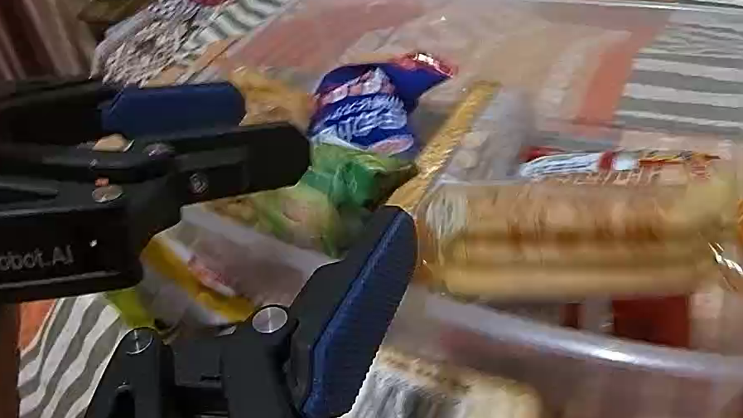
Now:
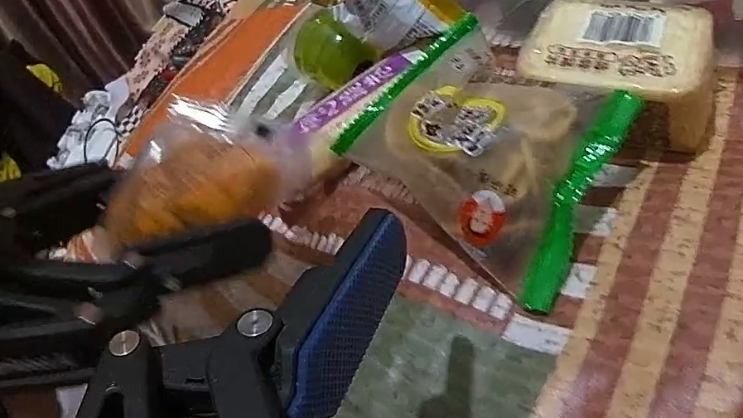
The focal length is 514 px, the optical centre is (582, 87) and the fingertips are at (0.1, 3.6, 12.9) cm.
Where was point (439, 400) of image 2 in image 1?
out of view
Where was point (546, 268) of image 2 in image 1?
out of view
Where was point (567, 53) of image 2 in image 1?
out of view
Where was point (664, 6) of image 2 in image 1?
[472, 379]
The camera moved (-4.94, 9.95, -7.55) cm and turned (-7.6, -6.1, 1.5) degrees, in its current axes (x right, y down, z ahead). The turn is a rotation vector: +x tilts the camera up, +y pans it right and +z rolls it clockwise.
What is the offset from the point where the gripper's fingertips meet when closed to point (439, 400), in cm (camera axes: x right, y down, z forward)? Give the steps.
Same point in image 1: out of view, so can't triangulate
Depth by eye ≈ 13.0 cm
Right of the camera ≈ -4.3 cm
Down from the camera ≈ 9.5 cm
Offset = (right, down, depth) - fingertips = (-4.3, 9.5, 13.0) - (0.1, 3.6, 12.9) = (-4.4, 5.9, 0.1) cm
Between the fingers? no
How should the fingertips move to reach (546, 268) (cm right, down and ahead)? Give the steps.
Same point in image 1: out of view, so can't triangulate
Depth by eye ≈ 15.5 cm
Right of the camera ≈ -1.2 cm
Down from the camera ≈ 5.7 cm
Offset = (right, down, depth) - fingertips = (-1.2, 5.7, 15.5) - (0.1, 3.6, 12.9) = (-1.3, 2.1, 2.6) cm
Between the fingers? no
